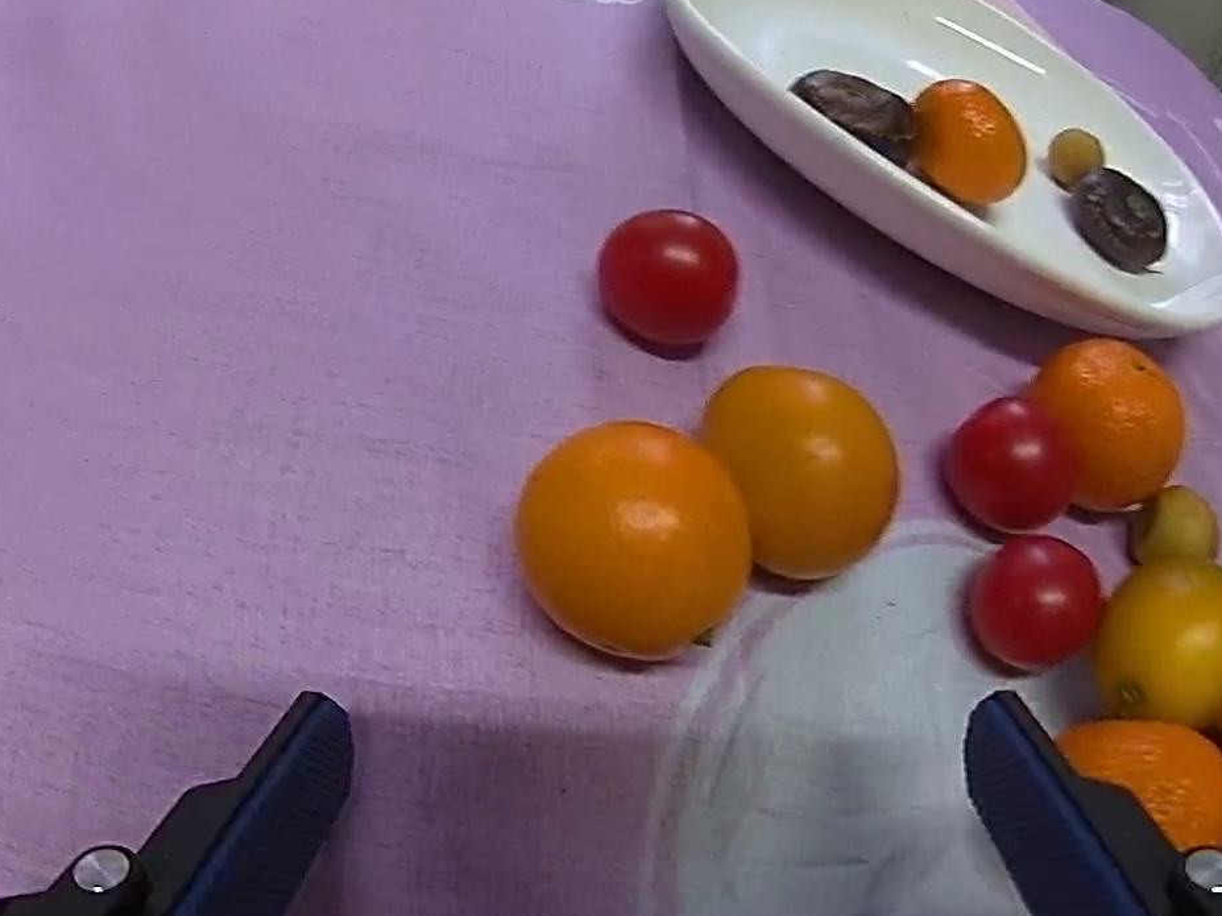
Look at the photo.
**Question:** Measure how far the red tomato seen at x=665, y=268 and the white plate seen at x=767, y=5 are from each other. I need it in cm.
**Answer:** Roughly 20.5 cm.

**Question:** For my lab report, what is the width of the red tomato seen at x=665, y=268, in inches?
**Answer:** Roughly 1.2 in.

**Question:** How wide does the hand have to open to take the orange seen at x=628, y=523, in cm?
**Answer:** roughly 3.6 cm

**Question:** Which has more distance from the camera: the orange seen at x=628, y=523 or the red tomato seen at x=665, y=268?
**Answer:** The red tomato, I'd say.

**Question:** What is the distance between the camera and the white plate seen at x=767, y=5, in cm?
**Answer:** Depth: 29.3 cm.

